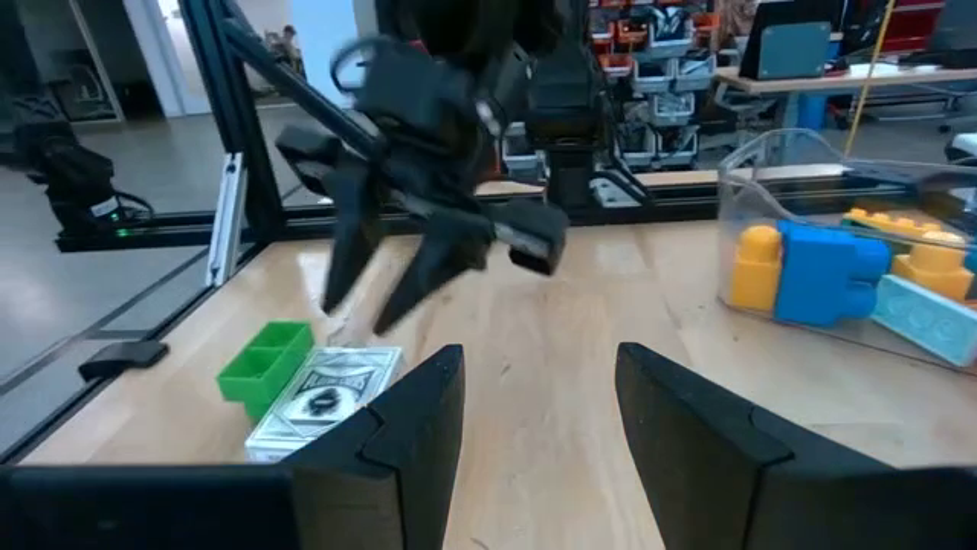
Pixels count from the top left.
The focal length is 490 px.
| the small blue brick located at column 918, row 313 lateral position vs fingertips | 0.26 metres to the right |
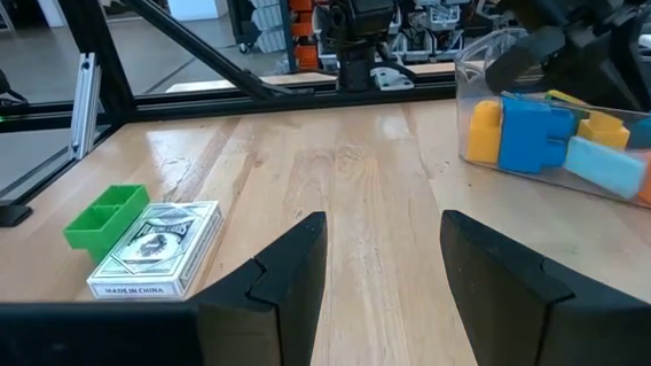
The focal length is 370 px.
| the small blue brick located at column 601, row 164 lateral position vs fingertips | 0.21 metres to the right |
